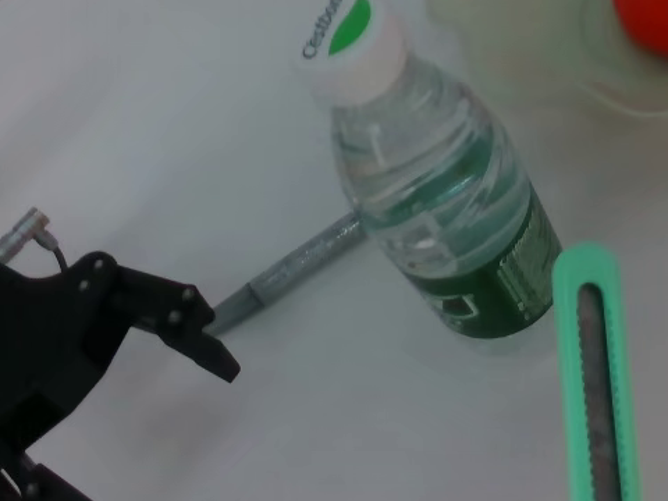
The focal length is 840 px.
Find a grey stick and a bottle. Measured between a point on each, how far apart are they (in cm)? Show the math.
Grey stick: at (294, 269), depth ≈ 42.0 cm
Bottle: at (440, 196), depth ≈ 26.9 cm
Difference across the image ≈ 7.3 cm
Depth difference = 42.0 - 26.9 = 15.1 cm
Distance = √(difference across the image² + depth difference²) = √(7.3² + 15.1²) = 16.8 cm
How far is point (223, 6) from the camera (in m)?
0.578
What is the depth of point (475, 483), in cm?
33.9
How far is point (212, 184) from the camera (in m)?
0.492
